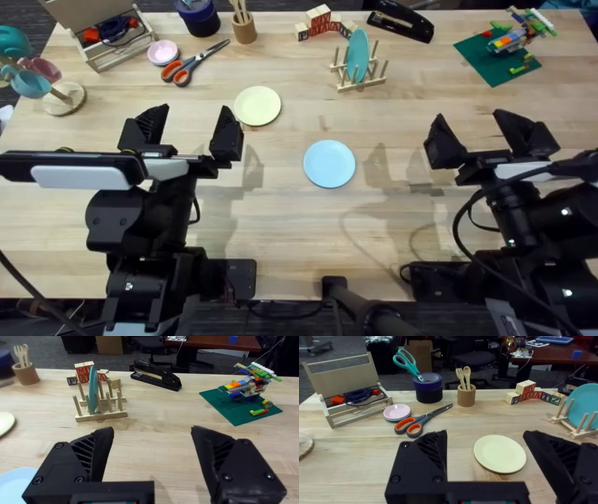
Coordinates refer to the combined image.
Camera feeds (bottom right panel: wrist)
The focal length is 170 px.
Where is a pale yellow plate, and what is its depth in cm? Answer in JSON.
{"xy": [500, 454], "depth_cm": 38.6}
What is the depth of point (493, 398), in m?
0.606
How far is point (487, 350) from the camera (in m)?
2.443
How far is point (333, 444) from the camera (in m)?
0.423
